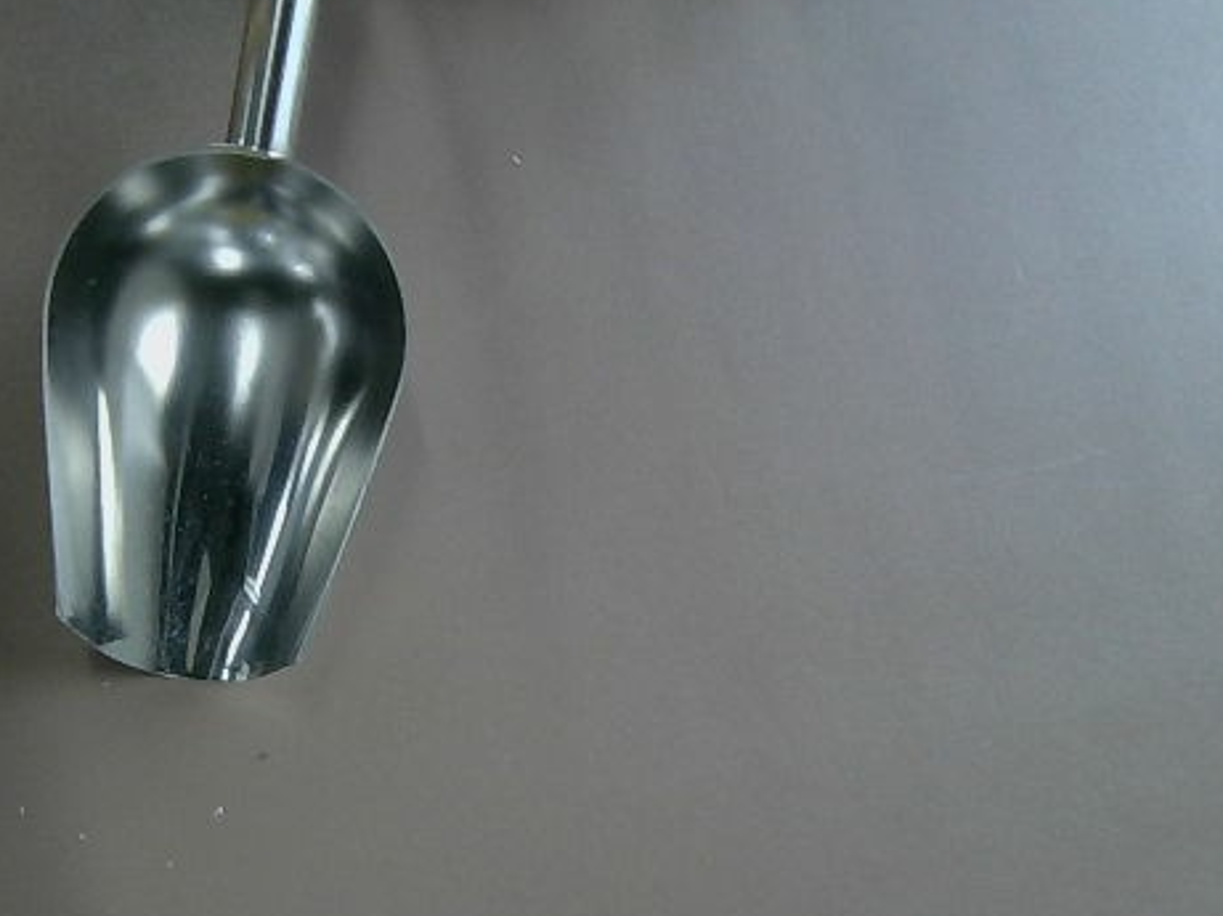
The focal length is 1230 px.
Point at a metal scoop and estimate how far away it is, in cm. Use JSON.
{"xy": [221, 434], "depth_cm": 34.6}
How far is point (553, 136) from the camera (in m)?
0.389
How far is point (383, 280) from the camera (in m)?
0.336
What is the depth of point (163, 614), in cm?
35.2
